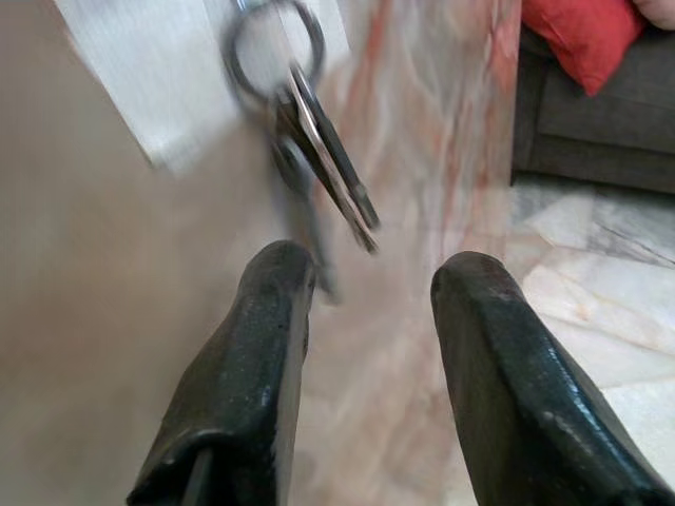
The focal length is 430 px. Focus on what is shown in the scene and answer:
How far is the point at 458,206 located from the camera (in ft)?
1.205

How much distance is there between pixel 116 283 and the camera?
95 mm

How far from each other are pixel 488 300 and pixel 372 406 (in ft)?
0.686

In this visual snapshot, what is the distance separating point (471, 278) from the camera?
82 mm

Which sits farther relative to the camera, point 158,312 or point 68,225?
point 158,312

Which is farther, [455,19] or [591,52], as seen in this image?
[591,52]

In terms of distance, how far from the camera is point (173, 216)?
10.5cm

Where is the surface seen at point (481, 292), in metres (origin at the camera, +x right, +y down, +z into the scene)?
(0.026, 0.007, 0.076)

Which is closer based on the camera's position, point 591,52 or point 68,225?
point 68,225

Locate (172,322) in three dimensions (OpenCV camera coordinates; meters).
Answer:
(-0.043, 0.018, 0.110)

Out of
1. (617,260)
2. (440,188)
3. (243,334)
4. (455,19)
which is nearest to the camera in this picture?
(243,334)

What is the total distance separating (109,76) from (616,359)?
107.3 cm

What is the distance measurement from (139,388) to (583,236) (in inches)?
48.56

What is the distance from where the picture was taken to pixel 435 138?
27.7 cm

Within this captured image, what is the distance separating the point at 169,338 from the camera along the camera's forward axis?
110 mm

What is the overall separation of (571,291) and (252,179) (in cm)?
107.3

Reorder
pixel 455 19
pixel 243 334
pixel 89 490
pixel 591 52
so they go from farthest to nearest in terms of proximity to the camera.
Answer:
pixel 591 52, pixel 455 19, pixel 89 490, pixel 243 334

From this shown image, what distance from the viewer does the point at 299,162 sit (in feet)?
0.457

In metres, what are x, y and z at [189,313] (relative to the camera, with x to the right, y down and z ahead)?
(-0.040, 0.016, 0.115)

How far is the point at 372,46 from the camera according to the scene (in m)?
0.180

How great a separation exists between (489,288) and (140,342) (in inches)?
3.18

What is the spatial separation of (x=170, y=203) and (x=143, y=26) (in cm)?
3.9

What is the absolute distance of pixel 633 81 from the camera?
0.908 m
